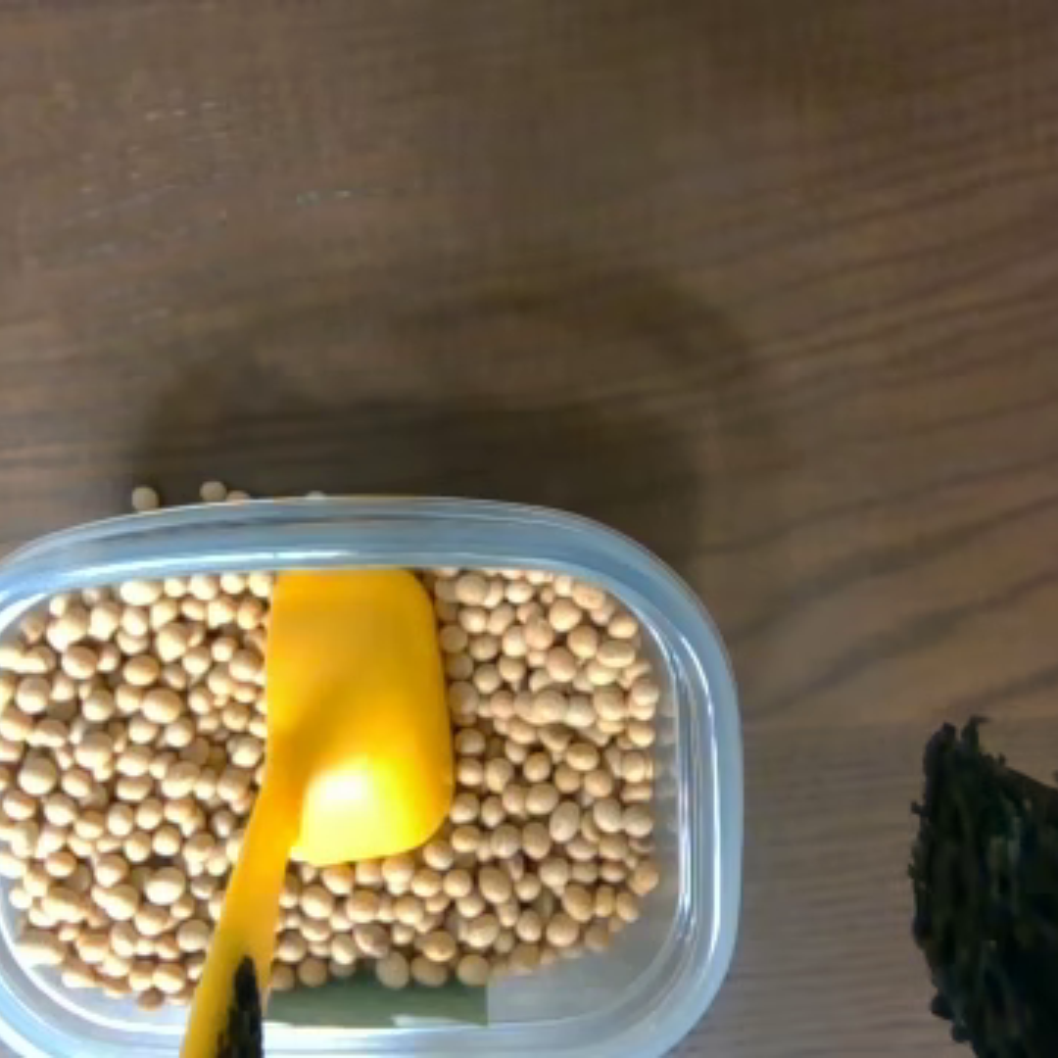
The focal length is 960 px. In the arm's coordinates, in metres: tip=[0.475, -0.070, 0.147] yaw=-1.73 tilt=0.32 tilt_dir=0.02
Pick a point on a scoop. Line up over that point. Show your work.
Scoop: pixel (360, 733)
Spot straight below the gripper: (436, 636)
Error right in the image ≈ -0.014 m
Error up in the image ≈ -0.015 m
Image right, in the arm's axes = (cos(yaw), sin(yaw)) = (cos(-1.73), sin(-1.73)) = (-0.159, -0.987)
Image up, in the arm's axes = (-sin(yaw), cos(yaw)) = (0.987, -0.159)
Move = error right × image right + error up × image up = -0.014 × (-0.159, -0.987) + (-0.015) × (0.987, -0.159) = (-0.013, 0.016) m
New position = tip + move = (0.475, -0.070) + (-0.013, 0.016) = (0.462, -0.054) m
Distance to move = √((-0.013)² + 0.016²) = 0.021 m
Lined up before the move (within 0.02 m)? 0.021 ≥ 0.02, so no
